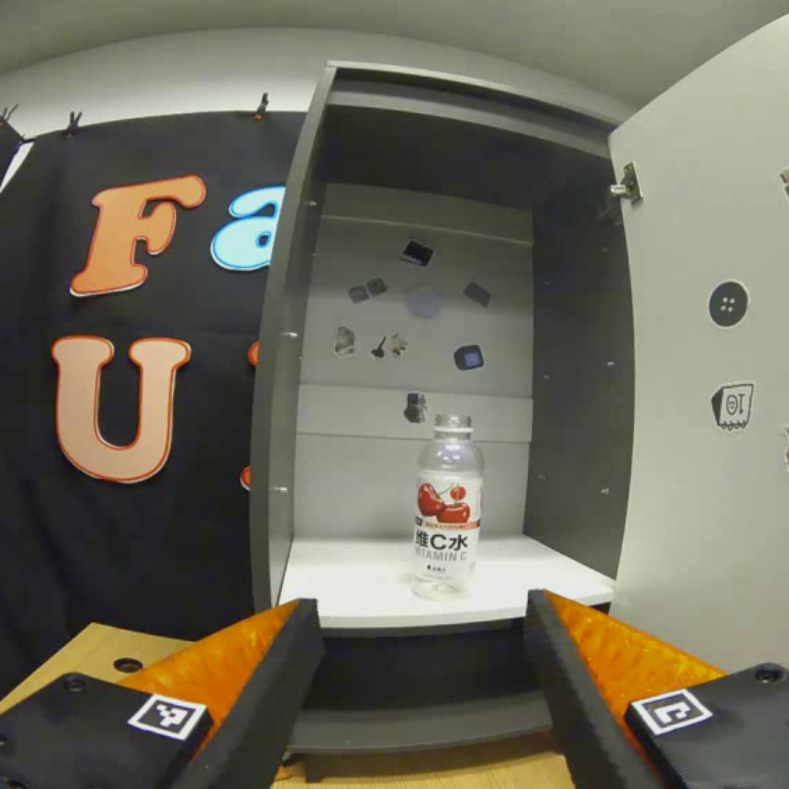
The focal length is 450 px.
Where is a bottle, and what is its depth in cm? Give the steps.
Pixel: (448, 489)
Opposite edges: (414, 505), (481, 508)
Size in pixels = √((481 − 414)² + (508 − 505)²) = 67 px
True size ≈ 6.3 cm
Depth = focal length × true size / size in pixels = 450 × 6.3 / 67 = 42.3 cm
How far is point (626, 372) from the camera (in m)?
0.445
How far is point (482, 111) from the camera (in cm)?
41.7
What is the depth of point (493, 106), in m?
0.420
